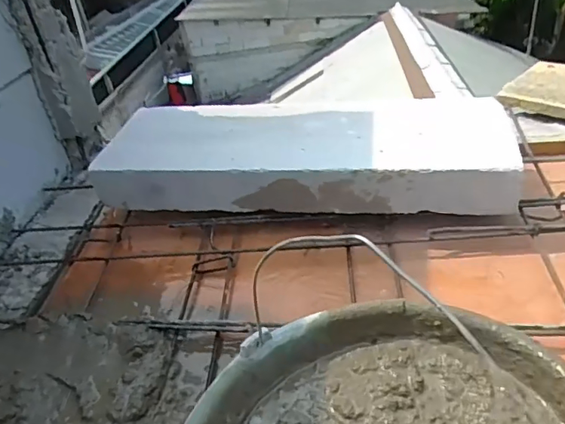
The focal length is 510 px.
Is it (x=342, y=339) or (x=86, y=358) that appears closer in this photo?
(x=342, y=339)

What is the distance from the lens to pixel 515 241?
0.66 meters

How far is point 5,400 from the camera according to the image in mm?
507

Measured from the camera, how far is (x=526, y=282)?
1.953 ft

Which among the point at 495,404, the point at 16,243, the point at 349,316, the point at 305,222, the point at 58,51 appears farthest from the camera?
the point at 58,51

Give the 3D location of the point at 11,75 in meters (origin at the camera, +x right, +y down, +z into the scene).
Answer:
(-0.463, -0.234, 0.867)

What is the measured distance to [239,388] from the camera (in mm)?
348

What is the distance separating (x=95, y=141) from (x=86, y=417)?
26.70 inches

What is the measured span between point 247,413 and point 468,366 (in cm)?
15.7

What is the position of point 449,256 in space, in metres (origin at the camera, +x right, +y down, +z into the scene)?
(0.216, 0.058, 0.655)

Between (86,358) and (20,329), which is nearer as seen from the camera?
(86,358)

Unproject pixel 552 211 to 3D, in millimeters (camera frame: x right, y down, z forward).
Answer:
(362, -1, 680)

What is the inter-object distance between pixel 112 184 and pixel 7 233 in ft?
0.65

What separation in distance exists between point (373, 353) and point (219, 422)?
0.12 meters

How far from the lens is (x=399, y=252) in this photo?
26.21 inches

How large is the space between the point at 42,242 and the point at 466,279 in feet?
2.13

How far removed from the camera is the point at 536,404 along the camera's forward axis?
0.32 meters

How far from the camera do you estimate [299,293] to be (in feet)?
2.14

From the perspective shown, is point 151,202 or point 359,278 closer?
point 359,278

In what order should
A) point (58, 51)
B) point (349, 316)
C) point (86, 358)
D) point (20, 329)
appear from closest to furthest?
1. point (349, 316)
2. point (86, 358)
3. point (20, 329)
4. point (58, 51)

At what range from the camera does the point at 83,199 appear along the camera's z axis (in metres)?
0.96

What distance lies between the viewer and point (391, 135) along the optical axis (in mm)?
729

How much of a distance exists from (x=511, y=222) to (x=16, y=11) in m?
0.87
